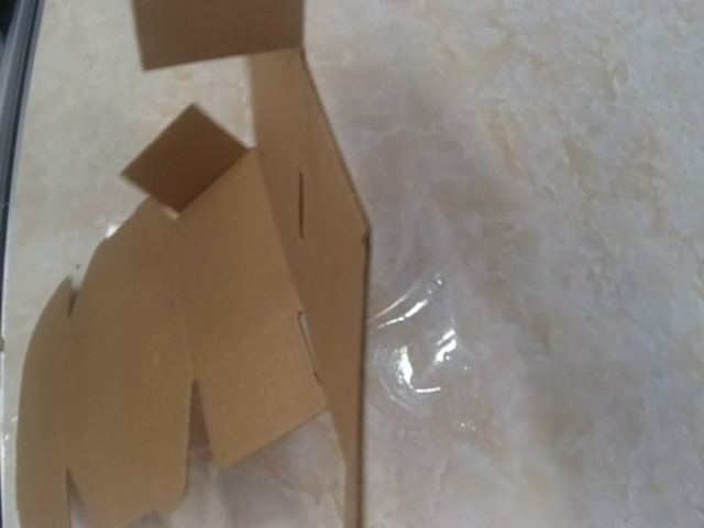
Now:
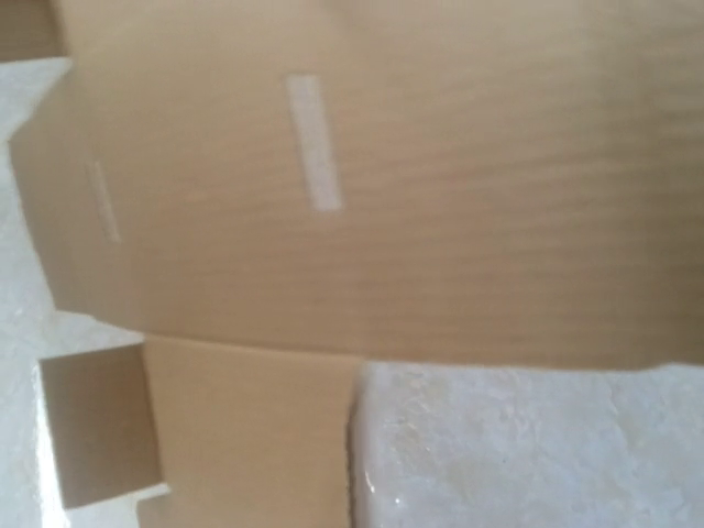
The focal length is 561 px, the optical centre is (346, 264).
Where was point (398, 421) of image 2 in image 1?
[487, 269]
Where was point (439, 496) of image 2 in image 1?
[522, 345]
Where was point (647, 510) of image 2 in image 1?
out of view
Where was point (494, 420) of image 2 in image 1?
[581, 278]
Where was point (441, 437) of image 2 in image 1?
[528, 288]
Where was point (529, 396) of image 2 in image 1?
[617, 259]
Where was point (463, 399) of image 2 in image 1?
[552, 255]
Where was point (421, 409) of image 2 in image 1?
[511, 260]
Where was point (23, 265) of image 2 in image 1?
[115, 102]
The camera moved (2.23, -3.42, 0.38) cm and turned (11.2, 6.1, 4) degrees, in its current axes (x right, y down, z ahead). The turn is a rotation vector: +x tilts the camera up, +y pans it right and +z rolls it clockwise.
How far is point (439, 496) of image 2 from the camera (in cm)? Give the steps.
Same point in image 1: (522, 345)
Lens distortion: too large to triangulate
Depth ≈ 33.7 cm
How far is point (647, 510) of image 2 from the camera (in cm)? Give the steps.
Same point in image 1: out of view, so can't triangulate
Depth ≈ 33.2 cm
